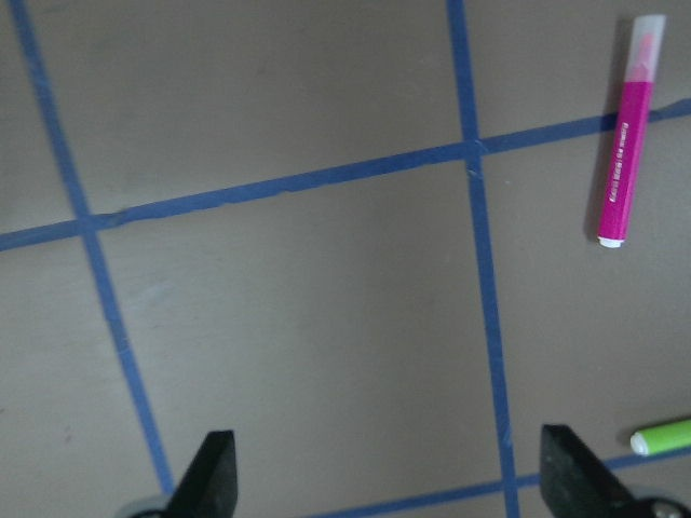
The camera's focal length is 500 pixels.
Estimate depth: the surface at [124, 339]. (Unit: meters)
0.327 m.
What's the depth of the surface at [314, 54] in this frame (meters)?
0.287 m.
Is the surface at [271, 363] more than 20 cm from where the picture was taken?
Yes.
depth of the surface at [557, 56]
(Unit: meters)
0.291 m.
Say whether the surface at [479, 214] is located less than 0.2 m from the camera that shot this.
No.
